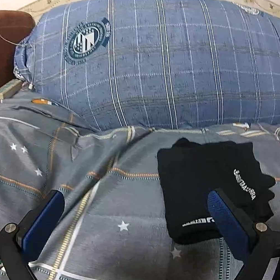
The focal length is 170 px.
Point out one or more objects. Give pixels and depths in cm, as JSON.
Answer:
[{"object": "black pants", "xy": [199, 180], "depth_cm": 23.6}, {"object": "bed", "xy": [116, 236], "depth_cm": 21.8}, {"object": "large blue plaid pillow", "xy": [172, 64], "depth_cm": 45.1}]

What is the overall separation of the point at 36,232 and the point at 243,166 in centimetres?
28.4

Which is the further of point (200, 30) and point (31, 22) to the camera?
point (31, 22)

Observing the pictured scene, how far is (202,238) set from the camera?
0.181m

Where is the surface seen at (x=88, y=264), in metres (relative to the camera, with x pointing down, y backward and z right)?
(0.169, -0.180, -0.069)

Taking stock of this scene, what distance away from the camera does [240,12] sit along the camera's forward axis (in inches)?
15.85

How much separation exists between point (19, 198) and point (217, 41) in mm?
637

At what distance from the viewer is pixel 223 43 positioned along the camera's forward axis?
43.0 cm

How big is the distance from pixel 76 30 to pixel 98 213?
0.514 m

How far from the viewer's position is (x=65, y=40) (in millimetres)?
437

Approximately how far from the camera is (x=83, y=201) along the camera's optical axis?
25.1 cm

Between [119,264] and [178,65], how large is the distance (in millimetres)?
485

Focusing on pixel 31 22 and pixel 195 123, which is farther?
pixel 31 22

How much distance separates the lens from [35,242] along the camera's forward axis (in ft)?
0.200

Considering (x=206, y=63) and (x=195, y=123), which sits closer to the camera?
(x=206, y=63)

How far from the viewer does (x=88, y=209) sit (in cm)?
25.3

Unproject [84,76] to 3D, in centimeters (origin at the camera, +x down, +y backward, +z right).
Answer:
(-18.8, -46.1, -16.3)

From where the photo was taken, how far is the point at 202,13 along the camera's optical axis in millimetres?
411
